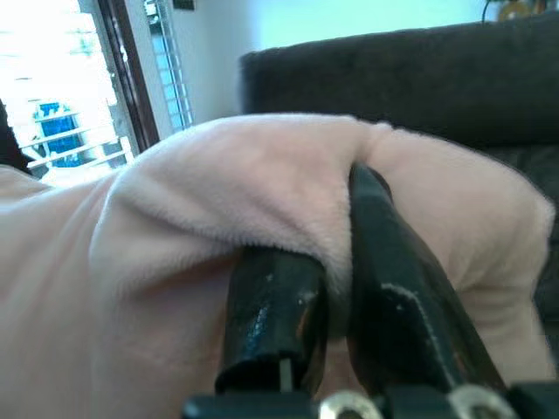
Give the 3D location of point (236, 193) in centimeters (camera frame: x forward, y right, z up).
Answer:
(6.4, -0.8, 0.1)

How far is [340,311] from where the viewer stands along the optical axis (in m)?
0.06

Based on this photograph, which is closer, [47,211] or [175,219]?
[175,219]

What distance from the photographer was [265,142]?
72 mm

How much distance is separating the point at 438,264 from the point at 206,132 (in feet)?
0.17

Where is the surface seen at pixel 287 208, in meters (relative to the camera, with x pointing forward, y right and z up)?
(0.061, 0.002, -0.001)

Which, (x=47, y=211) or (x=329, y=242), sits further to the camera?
(x=47, y=211)

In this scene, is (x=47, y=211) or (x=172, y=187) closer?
(x=172, y=187)

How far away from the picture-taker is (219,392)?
2.47 inches

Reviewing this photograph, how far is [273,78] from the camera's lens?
78.5 centimetres

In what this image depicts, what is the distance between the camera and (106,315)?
75 mm

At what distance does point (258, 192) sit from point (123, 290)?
36 mm

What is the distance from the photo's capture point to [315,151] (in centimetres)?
7.6

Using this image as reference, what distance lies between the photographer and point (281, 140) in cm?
7.3

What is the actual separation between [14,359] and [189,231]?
77 mm

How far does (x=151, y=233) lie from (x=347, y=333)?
44mm

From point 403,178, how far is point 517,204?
0.089 ft

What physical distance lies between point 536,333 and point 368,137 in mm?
75

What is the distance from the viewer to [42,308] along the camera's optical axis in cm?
10.0

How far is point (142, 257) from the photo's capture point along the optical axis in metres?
0.07

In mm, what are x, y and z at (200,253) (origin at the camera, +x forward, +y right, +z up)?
(66, -15, -10)
